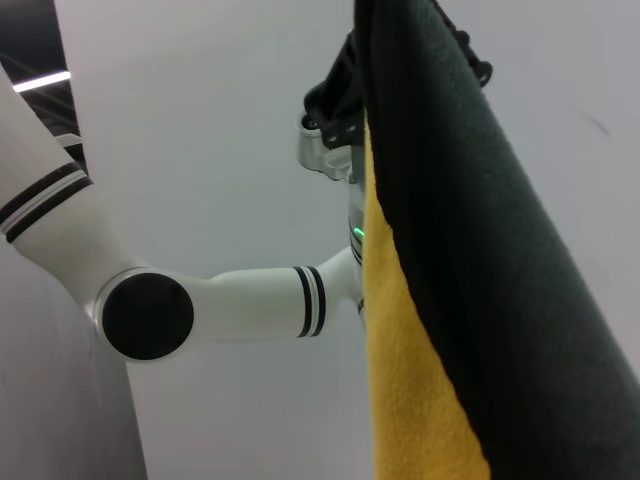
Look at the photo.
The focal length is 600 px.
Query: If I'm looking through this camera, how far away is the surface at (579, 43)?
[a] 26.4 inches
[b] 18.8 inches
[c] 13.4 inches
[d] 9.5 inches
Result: a
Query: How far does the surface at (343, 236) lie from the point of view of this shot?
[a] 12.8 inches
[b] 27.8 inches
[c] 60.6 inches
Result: b
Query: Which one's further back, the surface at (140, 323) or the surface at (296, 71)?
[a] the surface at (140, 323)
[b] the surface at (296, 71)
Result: b
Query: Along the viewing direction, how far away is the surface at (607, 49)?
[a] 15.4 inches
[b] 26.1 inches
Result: b
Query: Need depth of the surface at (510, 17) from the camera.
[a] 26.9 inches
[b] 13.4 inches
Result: a
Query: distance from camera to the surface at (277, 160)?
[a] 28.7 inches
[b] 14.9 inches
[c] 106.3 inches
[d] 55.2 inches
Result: a
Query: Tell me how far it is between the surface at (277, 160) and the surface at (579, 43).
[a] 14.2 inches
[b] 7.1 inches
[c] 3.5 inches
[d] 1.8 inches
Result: a
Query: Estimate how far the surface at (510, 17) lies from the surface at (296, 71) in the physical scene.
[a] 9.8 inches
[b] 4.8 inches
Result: a
